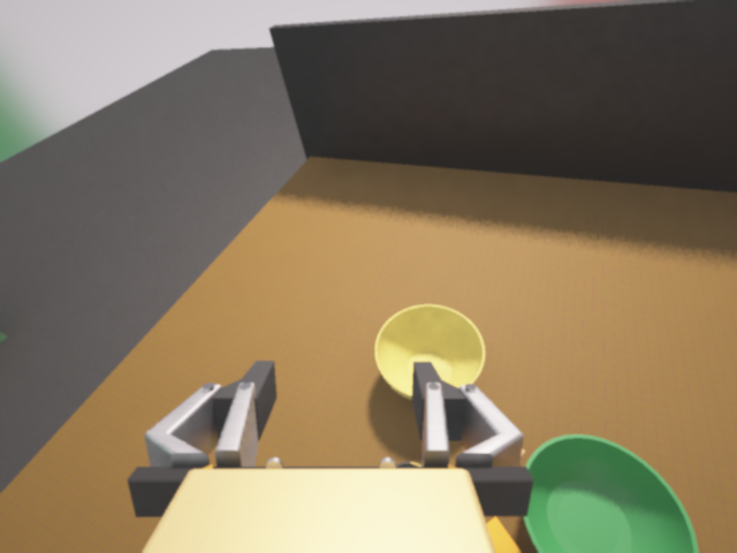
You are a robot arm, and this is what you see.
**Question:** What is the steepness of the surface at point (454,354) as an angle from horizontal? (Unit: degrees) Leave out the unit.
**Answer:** 41

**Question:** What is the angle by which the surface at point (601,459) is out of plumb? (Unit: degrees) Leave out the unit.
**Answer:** 30

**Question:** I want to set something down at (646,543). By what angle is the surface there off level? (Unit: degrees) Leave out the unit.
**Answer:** 43

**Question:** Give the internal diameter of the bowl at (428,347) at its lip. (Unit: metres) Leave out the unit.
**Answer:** 0.113

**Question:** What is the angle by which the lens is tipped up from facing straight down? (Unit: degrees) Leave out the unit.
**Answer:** 44

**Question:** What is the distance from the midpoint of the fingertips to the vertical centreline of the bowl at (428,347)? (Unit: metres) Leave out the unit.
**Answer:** 0.137

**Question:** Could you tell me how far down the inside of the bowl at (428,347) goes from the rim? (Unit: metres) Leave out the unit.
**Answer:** 0.050

